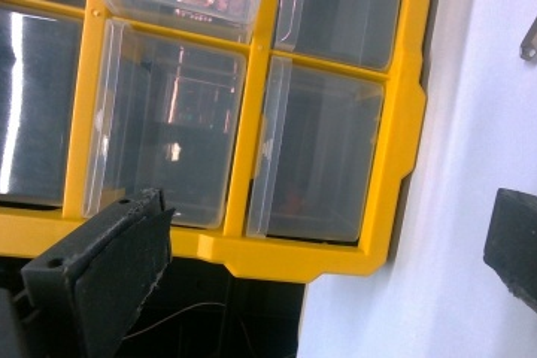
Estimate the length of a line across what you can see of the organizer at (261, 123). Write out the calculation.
True size ≈ 23.2 cm
Edge pixels: (45, 140), (418, 140)
Apparent size = 418 - 45 = 373 px
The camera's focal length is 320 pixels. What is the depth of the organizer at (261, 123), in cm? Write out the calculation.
Distance = focal length × true size / apparent size = 320 × 23.2 / 373 = 19.9 cm
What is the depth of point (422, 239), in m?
0.203
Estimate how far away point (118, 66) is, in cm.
18.9
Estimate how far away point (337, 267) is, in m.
0.216
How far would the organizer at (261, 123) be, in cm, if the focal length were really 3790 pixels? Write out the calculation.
Distance = focal length × true size / apparent size = 3790 × 23.2 / 373 = 235.7 cm
